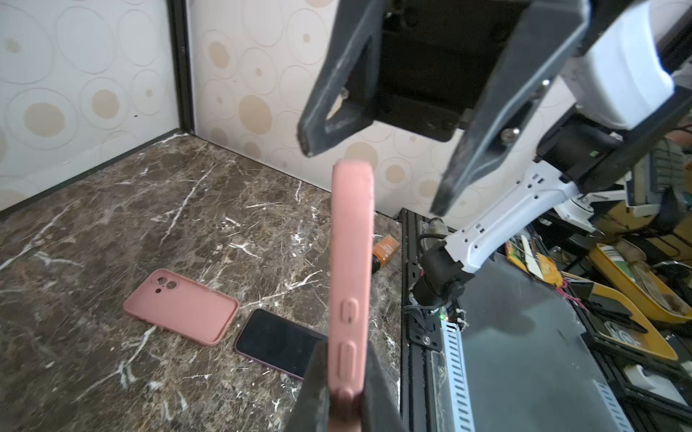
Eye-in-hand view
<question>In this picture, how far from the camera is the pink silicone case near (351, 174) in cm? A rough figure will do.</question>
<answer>about 6 cm</answer>
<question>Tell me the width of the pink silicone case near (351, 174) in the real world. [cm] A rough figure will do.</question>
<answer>about 1 cm</answer>
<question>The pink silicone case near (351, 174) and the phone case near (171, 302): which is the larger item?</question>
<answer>the phone case</answer>
